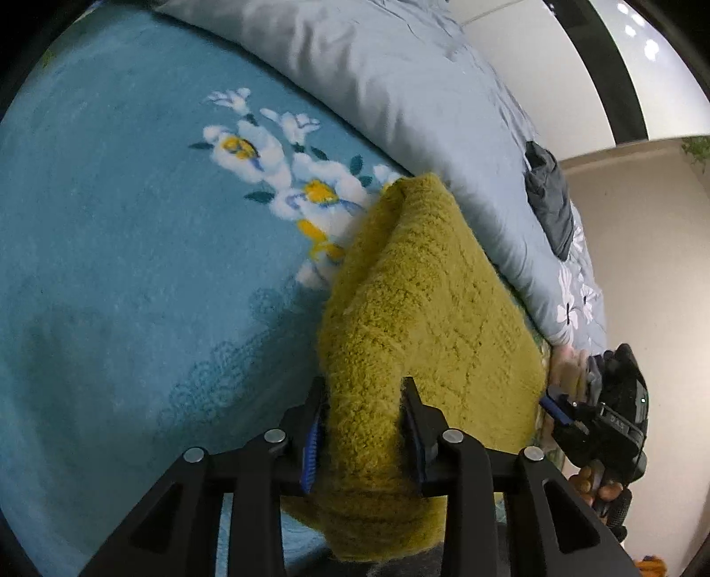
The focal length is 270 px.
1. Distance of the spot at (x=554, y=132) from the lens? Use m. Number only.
1.039
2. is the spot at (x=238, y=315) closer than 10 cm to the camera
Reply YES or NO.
NO
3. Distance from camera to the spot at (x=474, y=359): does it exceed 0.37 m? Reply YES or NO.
NO
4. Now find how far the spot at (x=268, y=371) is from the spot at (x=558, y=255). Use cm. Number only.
60.7
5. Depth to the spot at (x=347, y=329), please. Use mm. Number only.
118
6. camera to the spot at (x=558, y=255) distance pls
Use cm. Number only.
47.4
